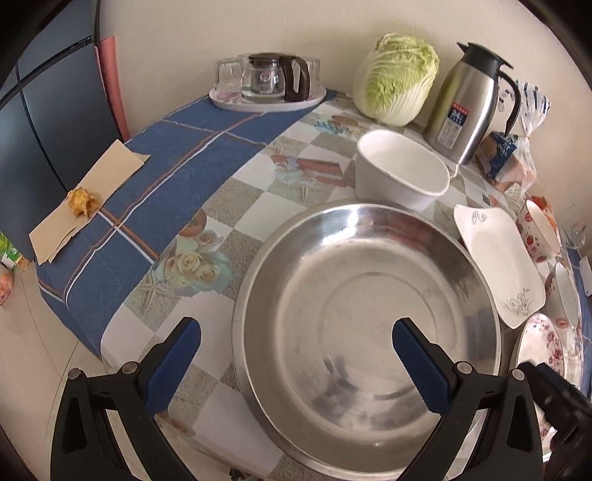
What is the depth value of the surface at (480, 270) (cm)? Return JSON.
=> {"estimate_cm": 17.3}
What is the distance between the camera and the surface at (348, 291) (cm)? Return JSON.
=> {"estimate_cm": 19.0}
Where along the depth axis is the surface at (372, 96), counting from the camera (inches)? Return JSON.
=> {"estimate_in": 12.7}
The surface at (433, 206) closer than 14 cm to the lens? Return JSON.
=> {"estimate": false}
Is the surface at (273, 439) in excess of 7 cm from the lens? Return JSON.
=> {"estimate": true}
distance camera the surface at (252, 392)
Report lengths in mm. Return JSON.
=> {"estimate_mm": 113}
